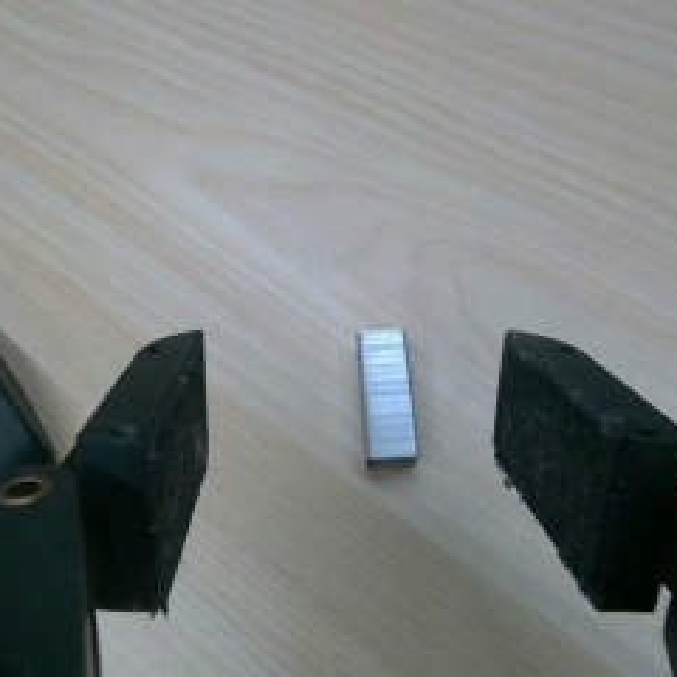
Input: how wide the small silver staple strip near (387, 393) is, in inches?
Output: 0.5 in
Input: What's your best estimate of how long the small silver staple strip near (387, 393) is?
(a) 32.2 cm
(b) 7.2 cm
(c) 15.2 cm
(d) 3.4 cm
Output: (d) 3.4 cm
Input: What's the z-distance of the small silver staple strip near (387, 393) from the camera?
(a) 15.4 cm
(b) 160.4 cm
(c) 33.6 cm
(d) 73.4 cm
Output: (a) 15.4 cm
